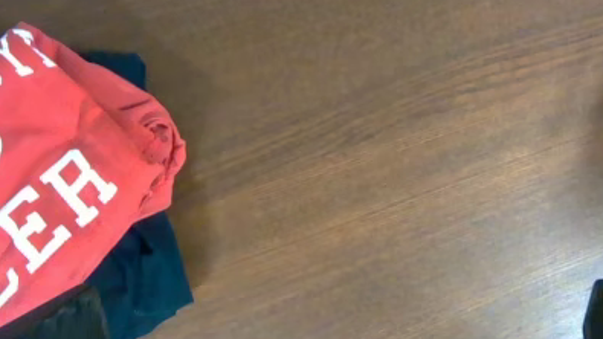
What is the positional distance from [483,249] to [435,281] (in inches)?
1.98

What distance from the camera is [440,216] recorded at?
1.401 ft

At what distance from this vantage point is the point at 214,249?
427 millimetres

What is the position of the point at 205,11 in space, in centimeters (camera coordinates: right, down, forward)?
(-8.7, -14.5, 45.6)

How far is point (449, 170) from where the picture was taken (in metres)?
0.432

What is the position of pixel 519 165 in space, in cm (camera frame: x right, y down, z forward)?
(19.7, -0.3, 43.1)

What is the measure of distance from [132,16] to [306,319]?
1.013 feet

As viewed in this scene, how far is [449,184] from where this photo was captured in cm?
43.0

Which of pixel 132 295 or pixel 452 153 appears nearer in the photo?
pixel 132 295

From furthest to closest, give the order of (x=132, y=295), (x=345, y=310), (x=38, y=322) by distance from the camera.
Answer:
(x=345, y=310)
(x=132, y=295)
(x=38, y=322)

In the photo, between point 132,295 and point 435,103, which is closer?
point 132,295

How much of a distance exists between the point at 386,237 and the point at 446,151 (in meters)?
0.093

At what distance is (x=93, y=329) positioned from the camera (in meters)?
0.098

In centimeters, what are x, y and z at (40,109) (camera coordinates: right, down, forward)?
(-18.5, -4.4, 36.9)

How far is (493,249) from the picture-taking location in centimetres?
42.2

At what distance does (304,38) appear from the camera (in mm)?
451

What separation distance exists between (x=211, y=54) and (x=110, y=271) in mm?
200

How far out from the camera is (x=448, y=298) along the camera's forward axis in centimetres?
41.8

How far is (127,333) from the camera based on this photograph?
373 mm

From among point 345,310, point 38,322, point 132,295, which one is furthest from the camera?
point 345,310

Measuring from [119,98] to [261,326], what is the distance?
212mm

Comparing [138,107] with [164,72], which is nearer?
[138,107]

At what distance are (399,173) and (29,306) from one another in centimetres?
28.9
